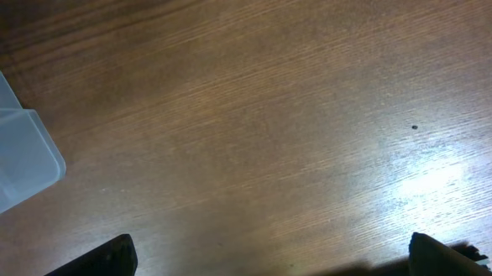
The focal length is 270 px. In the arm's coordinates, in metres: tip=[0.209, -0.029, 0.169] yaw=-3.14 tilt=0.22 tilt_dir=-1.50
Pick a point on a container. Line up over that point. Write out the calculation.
Container: at (32, 164)
Where the gripper would land: (269, 148)
Offset right in the picture ≈ -0.242 m
Offset up in the picture ≈ -0.019 m
Picture right, in the arm's axes = (cos(yaw), sin(yaw)) = (cos(-3.14), sin(-3.14)) = (-1.000, -0.002)
Picture up, in the arm's axes = (-sin(yaw), cos(yaw)) = (0.002, -1.000)
Move = offset right · picture right + offset up · picture up = -0.242 · (-1.000, -0.002) + (-0.019) · (0.002, -1.000) = (0.242, 0.019) m
Goal = tip + move = (0.209, -0.029) + (0.242, 0.019) = (0.451, -0.010) m
Length of the move = √(0.242² + 0.019²) = 0.243 m
Lined up before the move (within 0.02 m)? 0.243 ≥ 0.02, so no
